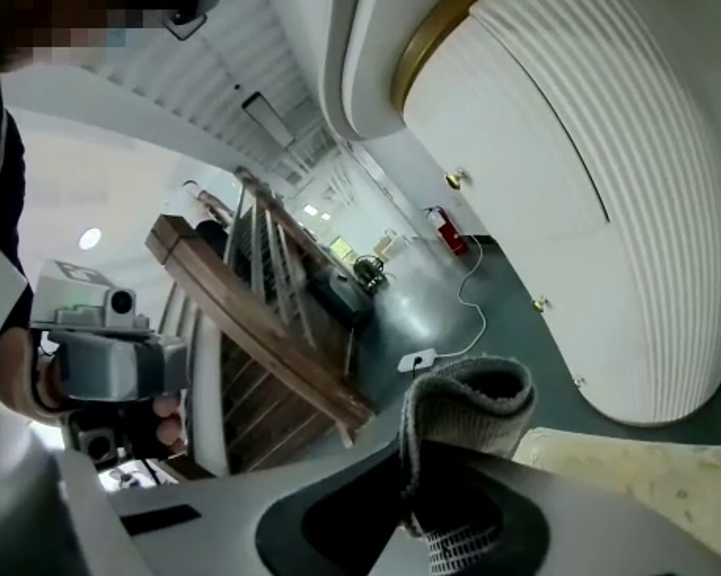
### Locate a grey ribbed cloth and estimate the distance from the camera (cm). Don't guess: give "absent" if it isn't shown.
<461, 407>, 9 centimetres

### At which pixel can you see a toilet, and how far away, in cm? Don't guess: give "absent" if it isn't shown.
absent

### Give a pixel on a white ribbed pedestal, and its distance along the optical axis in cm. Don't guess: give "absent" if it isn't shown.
<619, 196>, 12 centimetres

